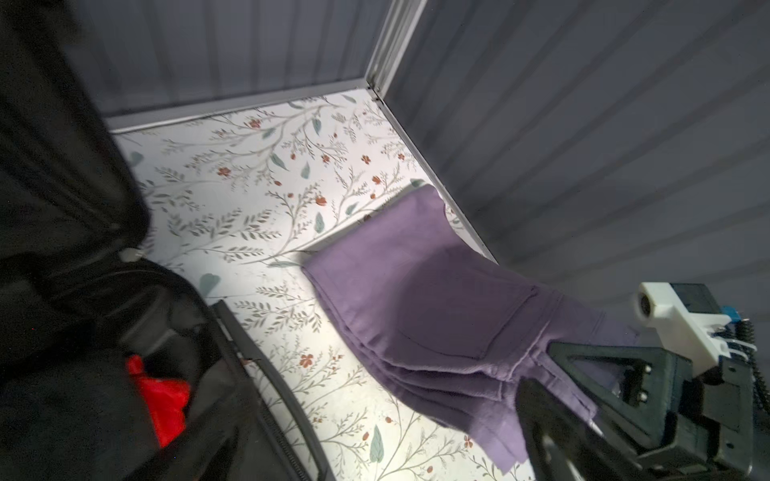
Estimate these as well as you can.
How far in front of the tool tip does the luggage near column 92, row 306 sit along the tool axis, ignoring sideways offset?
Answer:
9.9 cm
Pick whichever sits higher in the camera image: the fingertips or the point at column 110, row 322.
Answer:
the point at column 110, row 322
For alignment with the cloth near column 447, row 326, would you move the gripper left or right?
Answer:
right
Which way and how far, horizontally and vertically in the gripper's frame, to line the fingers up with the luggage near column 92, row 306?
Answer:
left 21.4 cm and down 4.2 cm
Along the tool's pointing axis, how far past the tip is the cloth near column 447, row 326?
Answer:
16.2 cm
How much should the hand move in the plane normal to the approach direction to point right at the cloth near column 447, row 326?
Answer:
right 7.1 cm and down 12.2 cm
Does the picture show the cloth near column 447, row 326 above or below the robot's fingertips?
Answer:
above
